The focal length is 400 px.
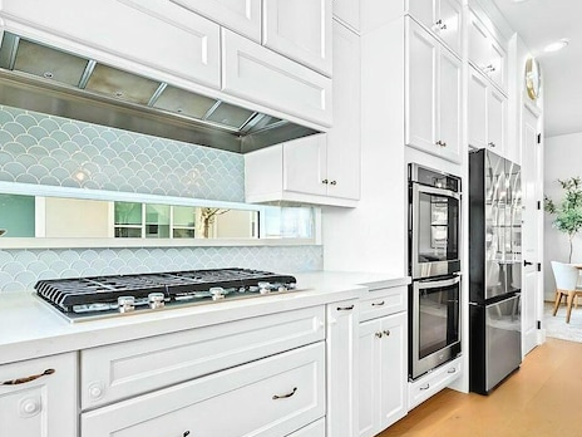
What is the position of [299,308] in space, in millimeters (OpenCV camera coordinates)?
(28, 350, 1583)

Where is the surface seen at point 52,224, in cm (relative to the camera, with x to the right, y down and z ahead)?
(-94, 2, 151)

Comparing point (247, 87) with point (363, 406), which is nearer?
point (247, 87)

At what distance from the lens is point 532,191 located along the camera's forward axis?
4587 mm

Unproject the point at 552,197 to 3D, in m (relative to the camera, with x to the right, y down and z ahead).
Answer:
(4.76, -0.38, 7.79)

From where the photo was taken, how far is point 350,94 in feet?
8.37

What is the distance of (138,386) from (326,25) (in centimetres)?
176

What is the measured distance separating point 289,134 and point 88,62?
3.32ft

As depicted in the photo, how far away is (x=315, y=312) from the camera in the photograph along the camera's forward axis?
168cm

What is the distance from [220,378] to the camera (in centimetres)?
131

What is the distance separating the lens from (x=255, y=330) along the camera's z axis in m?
1.43

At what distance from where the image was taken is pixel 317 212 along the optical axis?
9.02 feet

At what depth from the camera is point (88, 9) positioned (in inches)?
45.3

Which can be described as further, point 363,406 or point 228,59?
point 363,406

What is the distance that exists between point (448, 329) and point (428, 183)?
1.01 metres

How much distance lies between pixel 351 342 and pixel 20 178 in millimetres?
1538

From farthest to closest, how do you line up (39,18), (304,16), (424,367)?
(424,367), (304,16), (39,18)

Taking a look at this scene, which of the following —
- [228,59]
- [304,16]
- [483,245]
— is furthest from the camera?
[483,245]

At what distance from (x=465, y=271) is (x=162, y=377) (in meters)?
2.56

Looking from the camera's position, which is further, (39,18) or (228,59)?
(228,59)

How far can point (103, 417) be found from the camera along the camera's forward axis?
1.02 metres

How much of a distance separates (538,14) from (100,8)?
12.9 feet

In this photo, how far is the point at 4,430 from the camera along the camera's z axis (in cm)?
86
